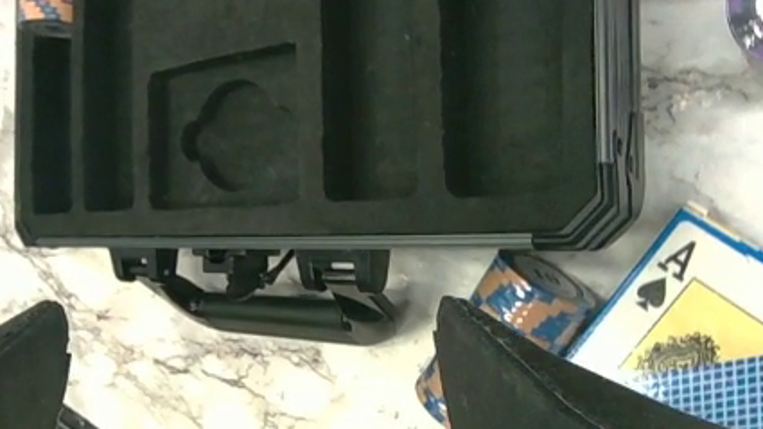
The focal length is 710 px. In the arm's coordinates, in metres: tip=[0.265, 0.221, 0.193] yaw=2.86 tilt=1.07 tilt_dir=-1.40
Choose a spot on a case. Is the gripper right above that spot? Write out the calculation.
Case: at (350, 33)
Spot straight below the gripper: (502, 286)
Error right in the picture ~ -0.058 m
Error up in the picture ~ 0.104 m
Picture right, in the arm's axes = (cos(yaw), sin(yaw)) = (cos(2.86), sin(2.86)) = (-0.961, 0.278)
Picture up, in the arm's axes = (-sin(yaw), cos(yaw)) = (-0.278, -0.961)
Move = error right * picture right + error up * picture up = -0.058 * (-0.961, 0.278) + 0.104 * (-0.278, -0.961) = (0.027, -0.116) m
Target = tip + move = (0.265, 0.221) + (0.027, -0.116) = (0.292, 0.105) m
Length of the move = sqrt(0.027**2 + (-0.116)**2) = 0.119 m
Lined up (within 0.02 m)? 0.119 >= 0.02, so no
